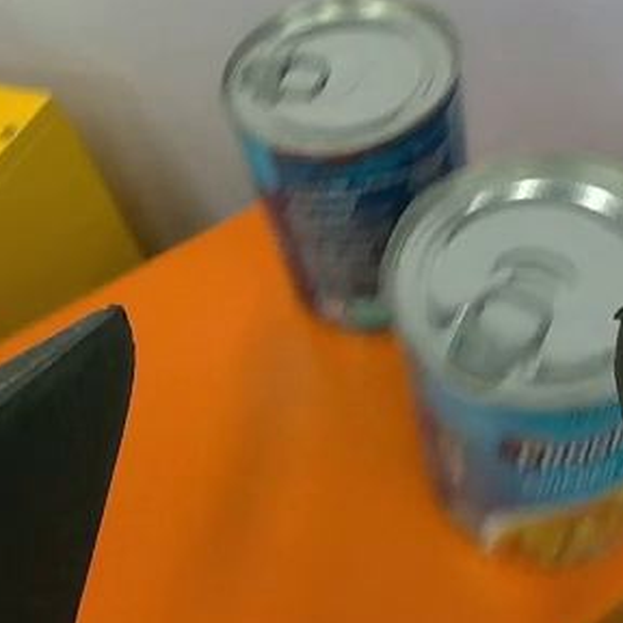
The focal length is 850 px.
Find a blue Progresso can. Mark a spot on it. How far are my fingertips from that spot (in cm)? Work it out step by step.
Where the fingertips would meet: at (369, 332), depth ≈ 14.9 cm
Blue Progresso can: at (340, 91), depth ≈ 29.6 cm
Ahead = object depth - fingertip depth = 29.6 - 14.9 = 14.7 cm
Right of the fingertips ≈ -1.2 cm
Down from the fingertips ≈ -6.7 cm
Distance = √(ahead² + right² + down²) = √(14.7² + (-1.2)² + (-6.7)²) = 16.2 cm
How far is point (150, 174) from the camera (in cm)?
62.5
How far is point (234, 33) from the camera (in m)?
0.512
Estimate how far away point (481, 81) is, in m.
0.501
